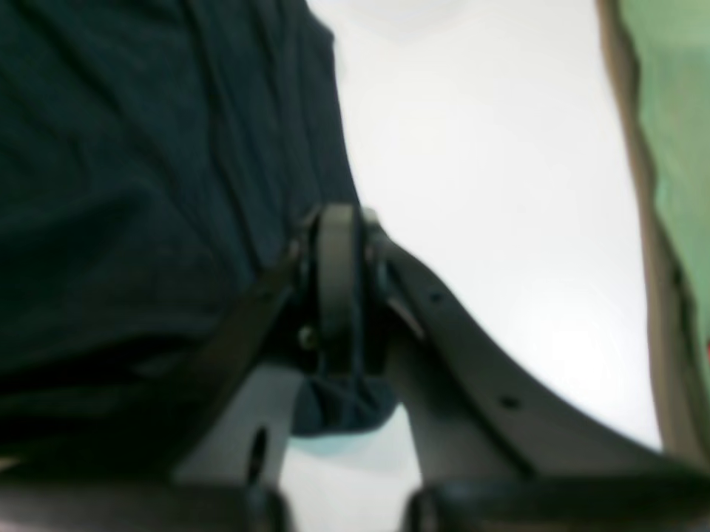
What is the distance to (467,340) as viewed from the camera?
0.071 metres

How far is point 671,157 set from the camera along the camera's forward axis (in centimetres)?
20.1

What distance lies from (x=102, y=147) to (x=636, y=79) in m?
0.266

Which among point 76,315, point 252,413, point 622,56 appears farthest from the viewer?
point 622,56

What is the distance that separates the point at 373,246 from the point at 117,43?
0.175m

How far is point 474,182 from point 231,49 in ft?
0.429

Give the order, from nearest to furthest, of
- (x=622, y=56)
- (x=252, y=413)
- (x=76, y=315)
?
(x=252, y=413), (x=76, y=315), (x=622, y=56)

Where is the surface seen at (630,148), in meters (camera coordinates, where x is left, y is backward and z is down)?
(-0.140, -0.207, -0.060)

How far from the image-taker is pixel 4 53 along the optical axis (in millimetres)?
181

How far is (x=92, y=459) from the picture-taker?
4.6 cm

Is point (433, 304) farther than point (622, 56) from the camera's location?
No

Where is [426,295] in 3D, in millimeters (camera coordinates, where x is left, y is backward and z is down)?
(-15, -84, 6)

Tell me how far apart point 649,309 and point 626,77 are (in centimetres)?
12.3

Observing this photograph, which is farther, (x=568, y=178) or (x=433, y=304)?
(x=568, y=178)

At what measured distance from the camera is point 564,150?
0.663 ft

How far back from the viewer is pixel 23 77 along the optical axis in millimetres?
179

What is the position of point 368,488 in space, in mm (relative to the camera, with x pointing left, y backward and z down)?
(-5, -160, 88)

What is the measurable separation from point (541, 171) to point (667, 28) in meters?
0.111

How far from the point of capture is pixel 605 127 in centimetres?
20.8

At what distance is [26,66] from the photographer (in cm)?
18.1

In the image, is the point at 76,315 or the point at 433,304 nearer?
the point at 433,304

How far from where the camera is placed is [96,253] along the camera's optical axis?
6.50 inches

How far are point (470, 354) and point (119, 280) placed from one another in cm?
15.0
